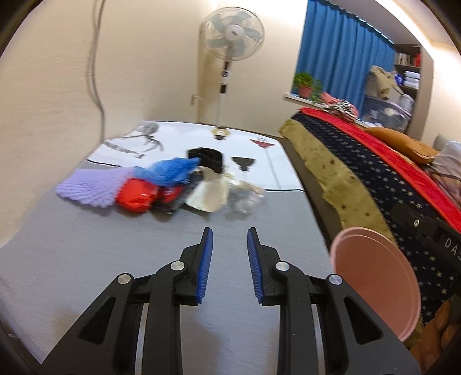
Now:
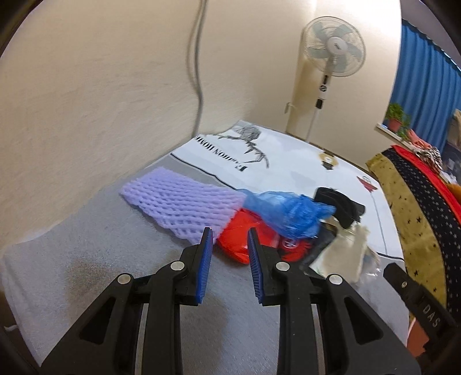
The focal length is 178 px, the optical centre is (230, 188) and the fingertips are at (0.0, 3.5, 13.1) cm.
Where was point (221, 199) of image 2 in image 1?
[117, 174]
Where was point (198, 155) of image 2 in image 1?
[105, 155]
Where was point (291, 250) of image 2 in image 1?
[169, 195]
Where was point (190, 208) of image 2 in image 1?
[99, 186]
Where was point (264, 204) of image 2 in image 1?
[147, 170]
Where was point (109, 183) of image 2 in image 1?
[47, 189]
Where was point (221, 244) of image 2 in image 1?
[118, 201]
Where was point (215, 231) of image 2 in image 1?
[114, 194]
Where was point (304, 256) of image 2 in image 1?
[178, 195]
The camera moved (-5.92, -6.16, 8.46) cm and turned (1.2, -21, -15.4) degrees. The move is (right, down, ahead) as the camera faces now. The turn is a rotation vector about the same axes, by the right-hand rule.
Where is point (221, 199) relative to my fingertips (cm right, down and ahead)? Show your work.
Same point in image 1: (117, 174)
Lens distortion: too large to triangulate
Depth by eye ≈ 19.7 cm
Right of the camera = (x - centre x) × depth / focal length = (221 - 230) × 19.7 / 178 = -1.0 cm
Down from the camera = (y - centre y) × depth / focal length = (199 - 188) × 19.7 / 178 = 1.2 cm
Offset = (right, down, depth) - fingertips = (-1.0, 1.2, 19.7) - (0.0, 3.5, 13.1) = (-1.0, -2.3, 6.6) cm
Between the fingers? no
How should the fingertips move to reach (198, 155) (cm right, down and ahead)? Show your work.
Same point in image 1: (105, 155)
Lens distortion: too large to triangulate
Depth by eye ≈ 32.2 cm
Right of the camera ≈ -6.0 cm
Down from the camera ≈ -6.2 cm
Offset = (right, down, depth) - fingertips = (-6.0, -6.2, 32.2) - (0.0, 3.5, 13.1) = (-6.0, -9.7, 19.1) cm
Between the fingers? no
